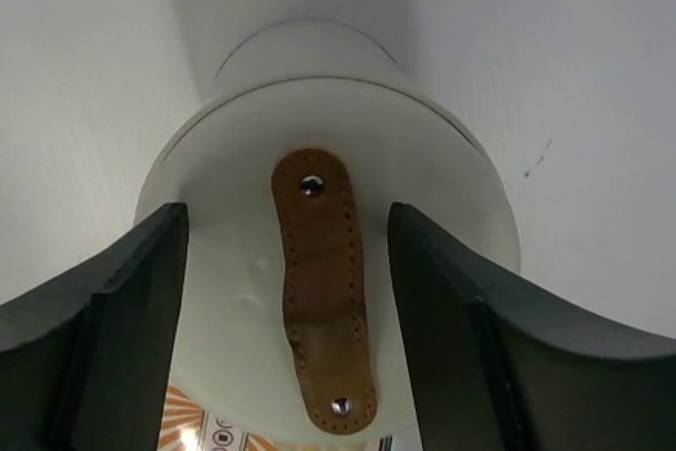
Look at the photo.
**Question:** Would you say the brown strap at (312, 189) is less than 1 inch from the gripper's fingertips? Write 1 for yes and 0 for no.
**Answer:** 1

